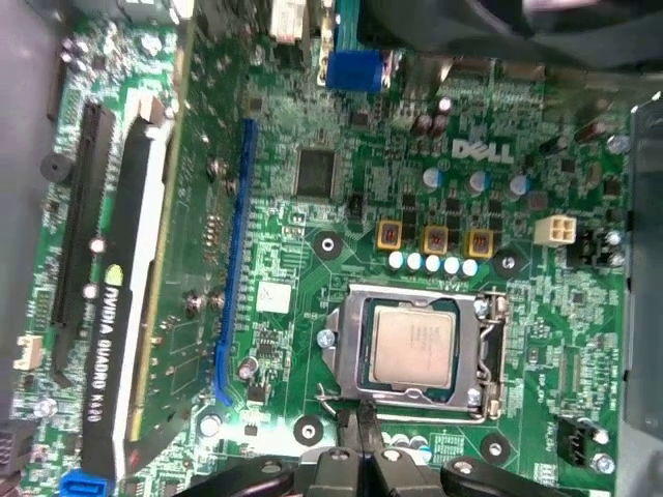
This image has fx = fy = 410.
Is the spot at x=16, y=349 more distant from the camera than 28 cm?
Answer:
No
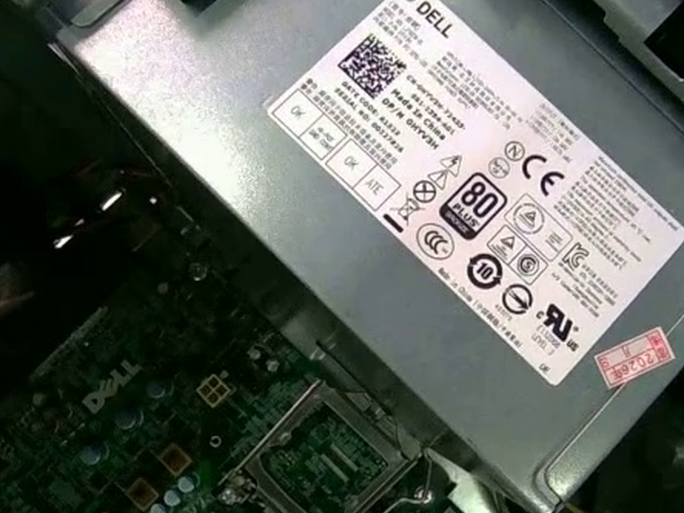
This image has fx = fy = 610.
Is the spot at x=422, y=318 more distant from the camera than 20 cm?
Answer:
No
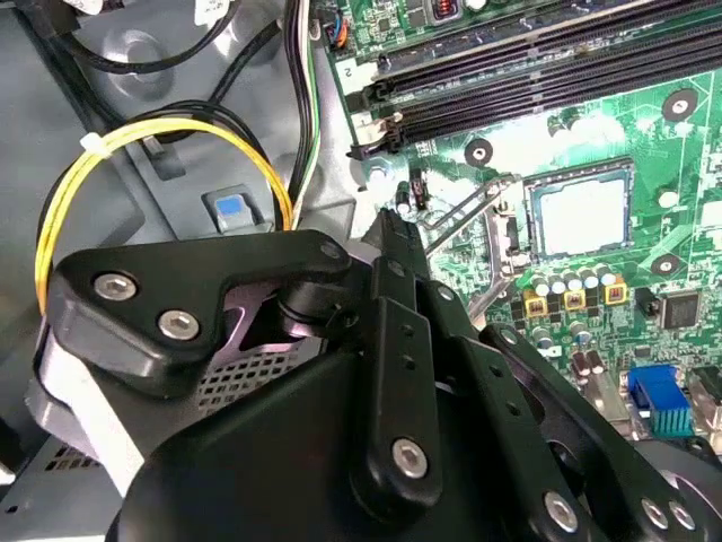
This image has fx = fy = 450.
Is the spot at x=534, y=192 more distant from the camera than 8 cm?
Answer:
Yes
